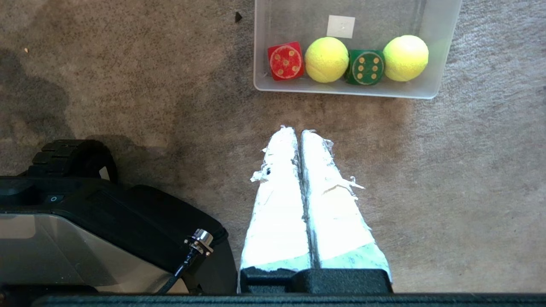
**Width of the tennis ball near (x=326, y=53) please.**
6.3 cm

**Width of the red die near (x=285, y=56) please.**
4.9 cm

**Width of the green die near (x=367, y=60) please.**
5.2 cm

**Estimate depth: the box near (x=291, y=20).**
42.3 cm

